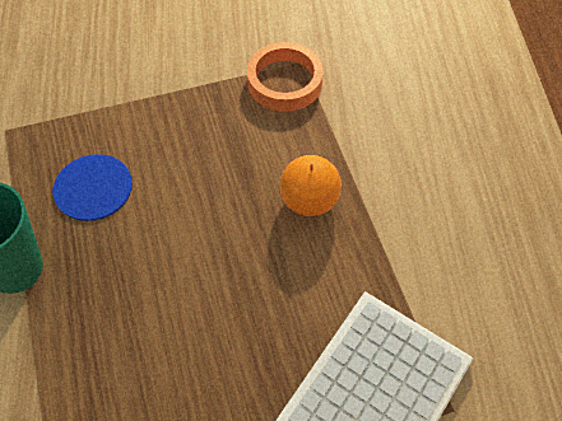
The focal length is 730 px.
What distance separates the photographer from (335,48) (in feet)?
3.214

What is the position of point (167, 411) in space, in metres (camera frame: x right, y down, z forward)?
(-0.112, 0.199, 0.730)

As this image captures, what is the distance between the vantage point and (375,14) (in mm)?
1013

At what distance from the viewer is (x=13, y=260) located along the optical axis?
0.731m

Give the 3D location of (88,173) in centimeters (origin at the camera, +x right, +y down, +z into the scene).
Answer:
(-22.9, -4.4, 87.0)

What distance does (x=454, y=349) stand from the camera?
746 millimetres

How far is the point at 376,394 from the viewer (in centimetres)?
71.9

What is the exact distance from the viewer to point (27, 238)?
2.415ft

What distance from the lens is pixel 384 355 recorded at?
2.427 ft

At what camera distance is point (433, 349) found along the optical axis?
0.743m

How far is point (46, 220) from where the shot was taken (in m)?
0.842
